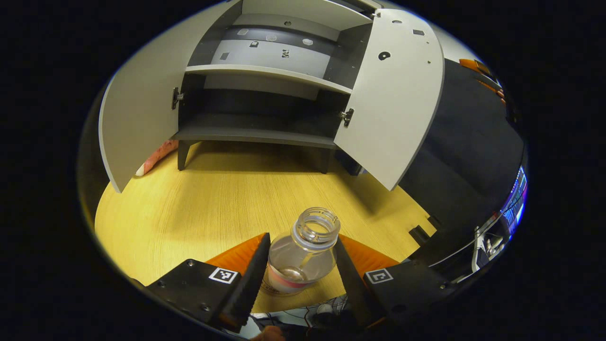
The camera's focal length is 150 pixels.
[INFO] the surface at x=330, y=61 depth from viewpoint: 47.4 centimeters.
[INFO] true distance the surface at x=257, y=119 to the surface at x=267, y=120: 3.5 centimeters.
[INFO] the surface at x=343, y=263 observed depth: 10.0 centimeters.
